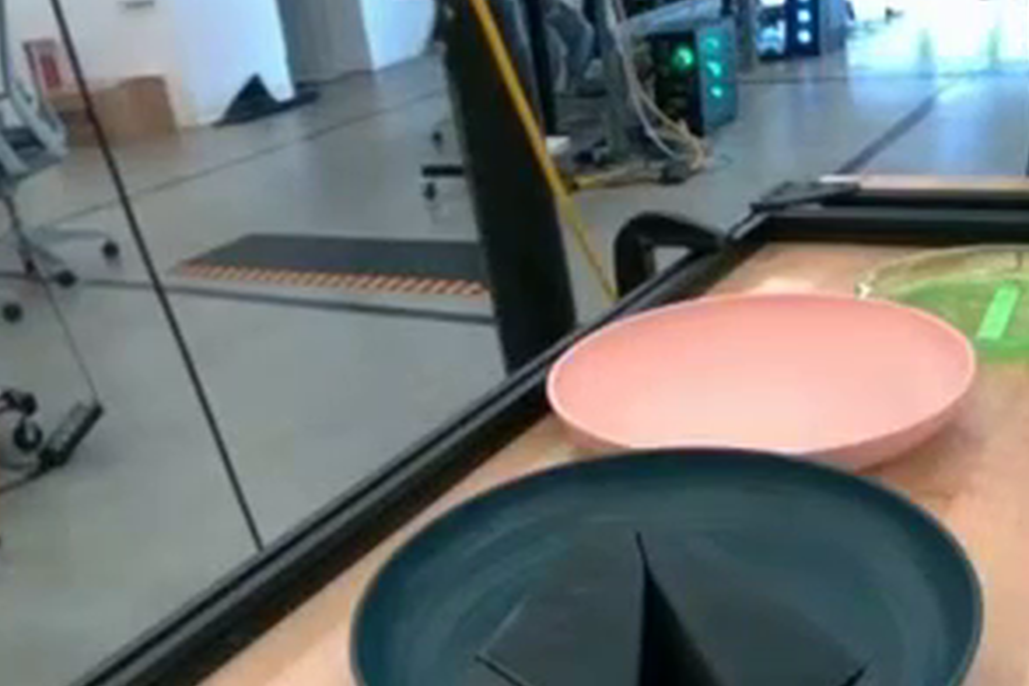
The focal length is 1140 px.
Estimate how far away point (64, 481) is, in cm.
265.5
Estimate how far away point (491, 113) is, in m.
1.661
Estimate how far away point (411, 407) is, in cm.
275.5
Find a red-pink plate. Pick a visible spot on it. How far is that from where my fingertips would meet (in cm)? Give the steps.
Where the fingertips would meet: at (632, 588), depth ~ 11.0 cm
Red-pink plate: at (803, 376), depth ~ 56.7 cm
Ahead = object depth - fingertip depth = 56.7 - 11.0 = 45.7 cm
Right of the fingertips ~ 12.8 cm
Down from the fingertips ~ -2.6 cm
Total distance = sqrt(ahead**2 + right**2 + down**2) = sqrt(45.7**2 + 12.8**2 + (-2.6)**2) = 47.5 cm
